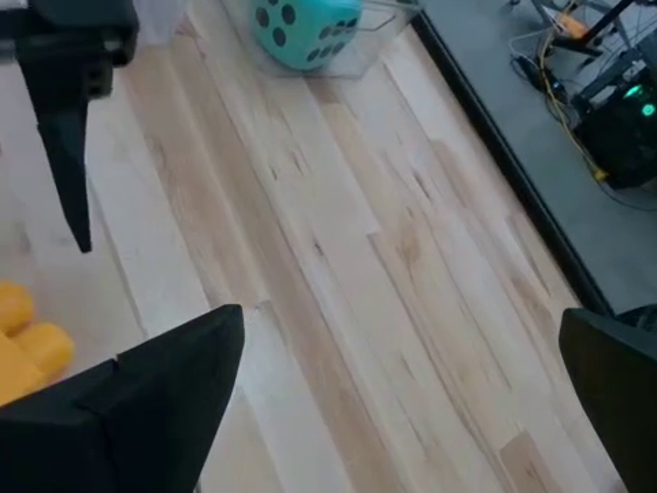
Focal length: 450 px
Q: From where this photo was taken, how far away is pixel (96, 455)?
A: around 0.2 ft
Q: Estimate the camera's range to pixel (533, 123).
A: around 8.3 ft
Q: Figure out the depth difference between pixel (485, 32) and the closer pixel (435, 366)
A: around 8.0 ft
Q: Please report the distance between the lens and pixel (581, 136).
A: around 8.8 ft
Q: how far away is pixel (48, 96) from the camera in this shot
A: around 0.6 ft
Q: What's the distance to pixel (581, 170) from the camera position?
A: around 8.3 ft
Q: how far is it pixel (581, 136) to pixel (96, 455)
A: around 10.4 ft
